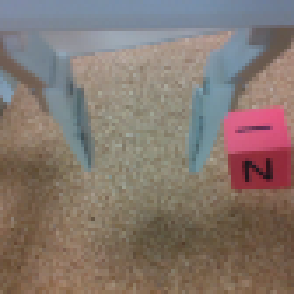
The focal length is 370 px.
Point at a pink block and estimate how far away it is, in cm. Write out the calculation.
Pixel: (257, 141)
Endpoints: (257, 110), (257, 187)
Apparent span = 187 − 110 = 77 px
Actual span ≈ 4.6 cm
Depth = focal length × actual span ÷ apparent span = 370 × 4.6 ÷ 77 = 22.1 cm
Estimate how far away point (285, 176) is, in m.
0.218
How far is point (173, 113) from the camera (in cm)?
29.3
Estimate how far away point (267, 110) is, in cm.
22.3
